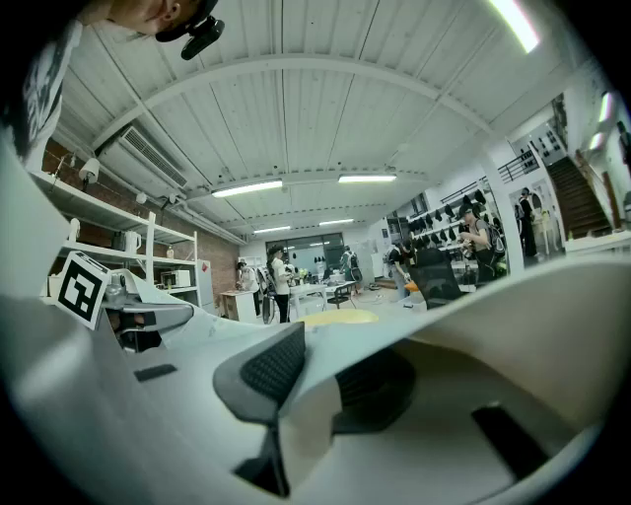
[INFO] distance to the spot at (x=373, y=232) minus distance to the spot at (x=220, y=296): 1.4 meters
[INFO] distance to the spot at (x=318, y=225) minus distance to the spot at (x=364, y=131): 3.2 meters
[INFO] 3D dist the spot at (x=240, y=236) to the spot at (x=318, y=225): 2.8 meters
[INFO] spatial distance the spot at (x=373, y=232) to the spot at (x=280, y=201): 3.5 meters
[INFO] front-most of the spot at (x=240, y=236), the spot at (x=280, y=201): the spot at (x=280, y=201)
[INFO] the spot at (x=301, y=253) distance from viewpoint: 4.9 meters
